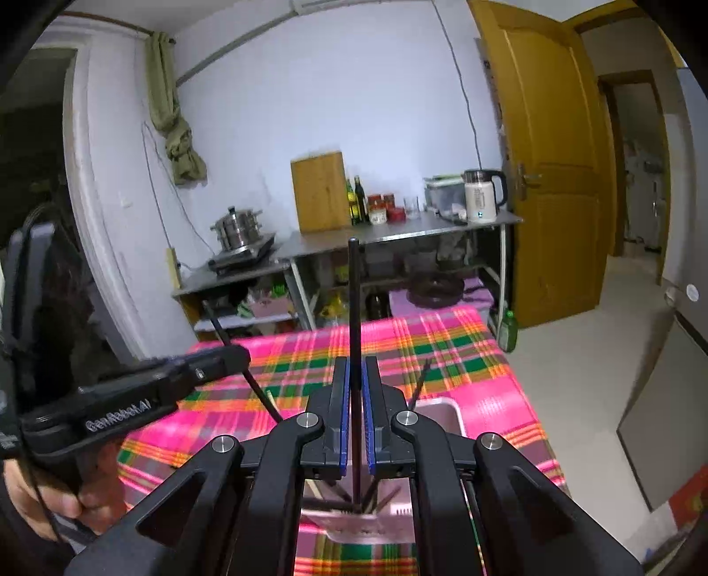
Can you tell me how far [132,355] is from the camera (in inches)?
45.32

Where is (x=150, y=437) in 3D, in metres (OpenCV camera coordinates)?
(-0.410, 0.281, 0.383)

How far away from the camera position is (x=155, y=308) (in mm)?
1166

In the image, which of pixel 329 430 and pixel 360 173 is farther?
pixel 360 173

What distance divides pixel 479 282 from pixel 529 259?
324mm

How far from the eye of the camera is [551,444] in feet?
2.580

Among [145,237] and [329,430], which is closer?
[329,430]

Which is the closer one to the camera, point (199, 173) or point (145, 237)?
point (145, 237)

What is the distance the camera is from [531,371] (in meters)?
1.159

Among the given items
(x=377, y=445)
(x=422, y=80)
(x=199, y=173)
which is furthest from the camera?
(x=199, y=173)

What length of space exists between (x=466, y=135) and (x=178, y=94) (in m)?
1.926

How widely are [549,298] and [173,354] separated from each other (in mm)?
2230

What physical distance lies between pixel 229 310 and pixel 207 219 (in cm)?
68.3

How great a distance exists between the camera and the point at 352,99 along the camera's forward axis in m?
1.257

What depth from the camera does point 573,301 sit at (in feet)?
4.448

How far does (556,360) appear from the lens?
115.8 cm

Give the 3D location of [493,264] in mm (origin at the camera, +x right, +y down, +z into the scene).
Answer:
(798, -189, 1397)

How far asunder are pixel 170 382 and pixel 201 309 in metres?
1.617

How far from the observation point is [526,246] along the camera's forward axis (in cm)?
120.9

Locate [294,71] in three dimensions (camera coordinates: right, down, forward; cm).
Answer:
(-34.8, -134.6, 117.4)

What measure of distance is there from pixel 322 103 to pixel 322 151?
310mm

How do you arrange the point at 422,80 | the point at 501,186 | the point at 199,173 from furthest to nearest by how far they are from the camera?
the point at 199,173, the point at 422,80, the point at 501,186

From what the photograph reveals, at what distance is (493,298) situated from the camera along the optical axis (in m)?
1.287
